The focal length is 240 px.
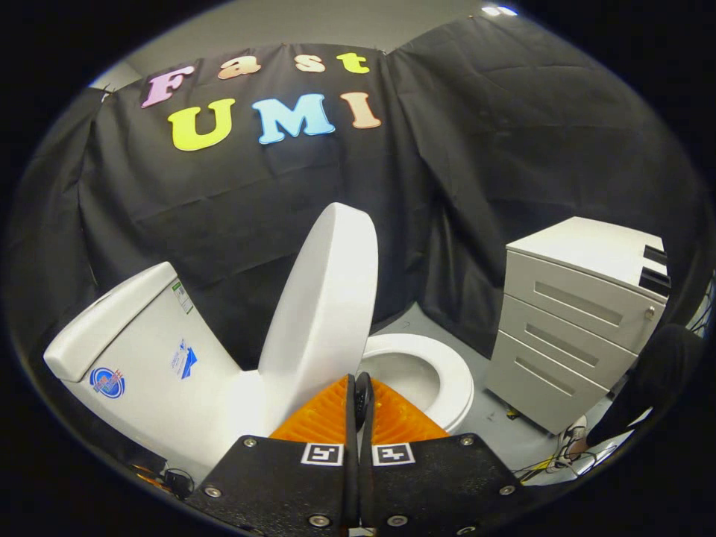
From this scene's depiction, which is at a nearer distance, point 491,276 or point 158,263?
point 158,263

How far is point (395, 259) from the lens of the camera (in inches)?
53.96

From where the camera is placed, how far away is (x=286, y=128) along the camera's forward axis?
3.026 feet

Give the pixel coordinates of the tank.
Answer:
[140, 351]

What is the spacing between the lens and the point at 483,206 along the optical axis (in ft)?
3.110

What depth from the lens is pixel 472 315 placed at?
1.202 meters

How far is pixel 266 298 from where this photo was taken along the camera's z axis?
1.109m

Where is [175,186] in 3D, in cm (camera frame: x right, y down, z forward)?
(-80.7, -42.1, 76.3)

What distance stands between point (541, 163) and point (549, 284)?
2.069ft

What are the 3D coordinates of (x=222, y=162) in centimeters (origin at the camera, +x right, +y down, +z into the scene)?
(-60.6, -54.2, 84.5)

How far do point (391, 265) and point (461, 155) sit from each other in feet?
2.586

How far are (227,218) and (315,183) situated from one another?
450 mm

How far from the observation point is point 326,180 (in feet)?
3.543

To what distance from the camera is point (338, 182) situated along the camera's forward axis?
1.106 meters

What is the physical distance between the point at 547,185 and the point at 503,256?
1.455 ft

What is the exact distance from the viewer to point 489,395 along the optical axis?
712 millimetres

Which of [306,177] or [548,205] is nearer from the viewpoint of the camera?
[548,205]

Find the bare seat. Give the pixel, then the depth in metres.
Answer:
[435,366], 0.408 metres

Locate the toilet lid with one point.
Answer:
(324, 297)

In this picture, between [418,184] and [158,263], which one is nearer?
[158,263]
